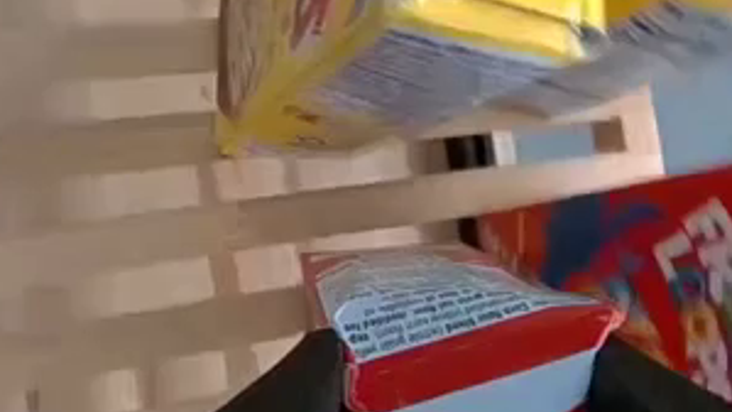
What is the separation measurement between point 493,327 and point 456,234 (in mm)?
167

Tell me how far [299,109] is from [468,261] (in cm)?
7.2

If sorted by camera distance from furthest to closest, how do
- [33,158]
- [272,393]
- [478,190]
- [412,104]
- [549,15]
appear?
[478,190], [33,158], [412,104], [549,15], [272,393]

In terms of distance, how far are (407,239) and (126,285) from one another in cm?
8.6

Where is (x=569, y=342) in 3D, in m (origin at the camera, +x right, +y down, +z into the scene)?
(0.024, 0.016, 0.093)

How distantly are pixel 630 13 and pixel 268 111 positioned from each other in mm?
85

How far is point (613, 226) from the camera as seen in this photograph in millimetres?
195

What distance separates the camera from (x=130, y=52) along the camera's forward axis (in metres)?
0.228

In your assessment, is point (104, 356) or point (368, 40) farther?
point (104, 356)

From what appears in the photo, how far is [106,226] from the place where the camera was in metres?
0.220

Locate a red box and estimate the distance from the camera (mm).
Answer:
(454, 393), 90 mm

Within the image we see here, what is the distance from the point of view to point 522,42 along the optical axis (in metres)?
0.130

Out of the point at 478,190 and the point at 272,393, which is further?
the point at 478,190

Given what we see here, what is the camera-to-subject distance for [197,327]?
0.226m

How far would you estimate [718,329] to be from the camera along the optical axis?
16.5 cm

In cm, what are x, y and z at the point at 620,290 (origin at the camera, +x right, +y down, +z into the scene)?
(6.2, 2.1, 19.2)

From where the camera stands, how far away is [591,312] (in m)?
0.098

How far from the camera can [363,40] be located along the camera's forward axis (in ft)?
0.443
